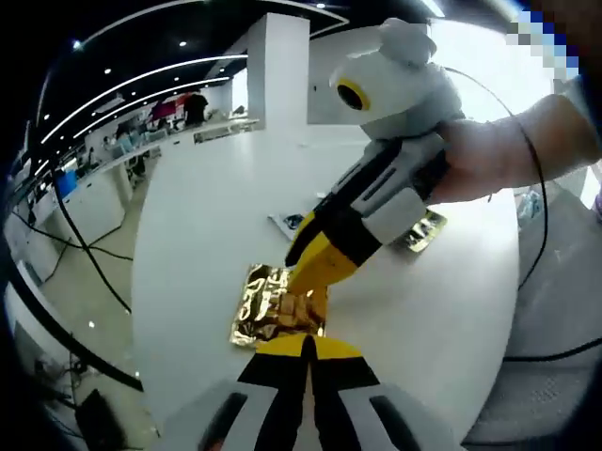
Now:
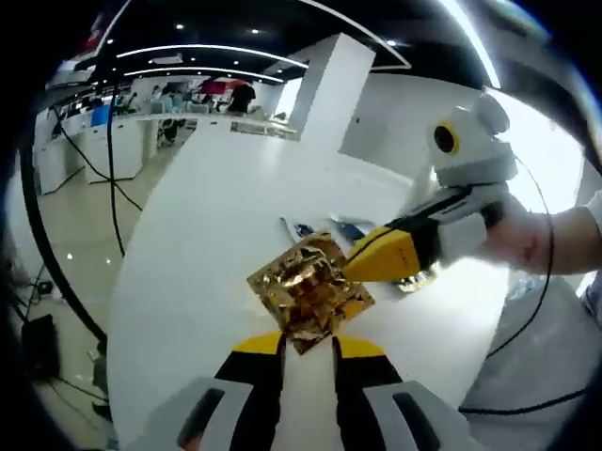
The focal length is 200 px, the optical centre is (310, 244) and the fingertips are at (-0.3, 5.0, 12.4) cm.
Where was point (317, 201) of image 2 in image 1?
[301, 183]
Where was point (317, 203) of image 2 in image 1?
[301, 185]
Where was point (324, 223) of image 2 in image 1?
[313, 204]
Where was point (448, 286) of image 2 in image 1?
[459, 225]
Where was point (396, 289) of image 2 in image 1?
[406, 252]
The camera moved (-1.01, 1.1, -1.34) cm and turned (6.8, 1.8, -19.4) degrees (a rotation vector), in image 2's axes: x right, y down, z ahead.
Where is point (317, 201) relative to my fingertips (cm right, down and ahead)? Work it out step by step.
In image 1: (301, 183)
Lens distortion: small
With the camera's turn undone = (301, 183) rotated by (-6.8, -1.8, 19.4) degrees = (311, 207)
Disparity in x = 311 - 317 = -6 px, too small to triangulate
Estimated depth ≈ 34.0 cm
Right of the camera ≈ 1.2 cm
Down from the camera ≈ -7.5 cm
Offset = (right, down, depth) - fingertips = (1.2, -7.5, 34.0) - (-0.3, 5.0, 12.4) = (1.5, -12.5, 21.6) cm
If I closed now, would that point be between the fingertips? no
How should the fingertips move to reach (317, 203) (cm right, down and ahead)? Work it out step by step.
In image 1: (301, 185)
Lens distortion: small
With the camera's turn undone = (301, 185) rotated by (-6.8, -1.8, 19.4) degrees = (311, 209)
Disparity in x = 311 - 317 = -6 px, too small to triangulate
Estimated depth ≈ 33.1 cm
Right of the camera ≈ 1.2 cm
Down from the camera ≈ -7.0 cm
Offset = (right, down, depth) - fingertips = (1.2, -7.0, 33.1) - (-0.3, 5.0, 12.4) = (1.5, -12.0, 20.7) cm
If I closed now, would that point be between the fingertips? no
